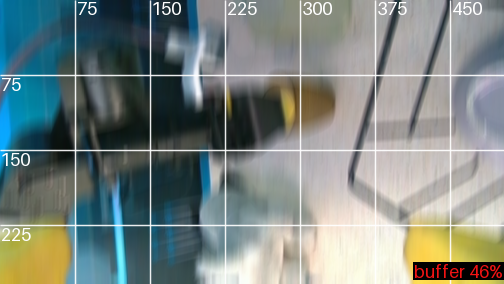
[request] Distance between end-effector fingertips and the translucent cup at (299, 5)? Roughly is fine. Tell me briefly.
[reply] Estimated at 0.32 meters.
